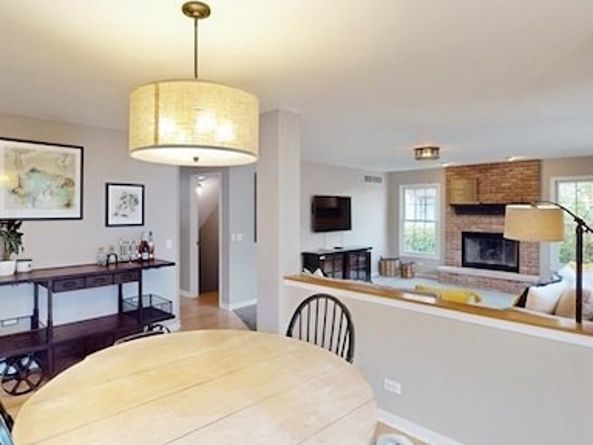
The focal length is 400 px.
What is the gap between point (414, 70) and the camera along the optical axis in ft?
8.34

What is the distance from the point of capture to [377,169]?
839 centimetres

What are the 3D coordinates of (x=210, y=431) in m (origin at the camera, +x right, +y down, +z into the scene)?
(-0.27, 0.65, 1.21)

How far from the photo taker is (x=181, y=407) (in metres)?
1.35

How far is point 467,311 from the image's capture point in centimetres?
247

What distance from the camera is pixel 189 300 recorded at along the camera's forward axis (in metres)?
6.21

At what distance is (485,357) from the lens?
7.87 ft

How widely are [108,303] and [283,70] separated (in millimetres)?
2986

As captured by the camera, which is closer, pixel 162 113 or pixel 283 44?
pixel 162 113

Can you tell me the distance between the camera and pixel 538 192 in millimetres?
7072

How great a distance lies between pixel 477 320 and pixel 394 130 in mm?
2564

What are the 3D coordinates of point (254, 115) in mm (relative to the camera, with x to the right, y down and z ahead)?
(-187, -453, 1649)

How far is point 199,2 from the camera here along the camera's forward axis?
5.25ft

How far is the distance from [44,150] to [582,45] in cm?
397

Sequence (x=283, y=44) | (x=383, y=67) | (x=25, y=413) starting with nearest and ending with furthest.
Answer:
1. (x=25, y=413)
2. (x=283, y=44)
3. (x=383, y=67)

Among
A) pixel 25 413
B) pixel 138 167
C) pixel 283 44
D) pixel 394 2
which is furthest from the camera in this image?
pixel 138 167

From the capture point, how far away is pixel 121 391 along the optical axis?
1.43 m

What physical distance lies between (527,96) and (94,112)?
3487mm

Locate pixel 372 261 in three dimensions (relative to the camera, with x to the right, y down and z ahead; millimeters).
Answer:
(1538, 816, 8502)

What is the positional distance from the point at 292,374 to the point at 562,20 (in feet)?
6.62

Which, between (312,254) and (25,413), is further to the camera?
(312,254)

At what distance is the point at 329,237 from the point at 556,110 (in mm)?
4364
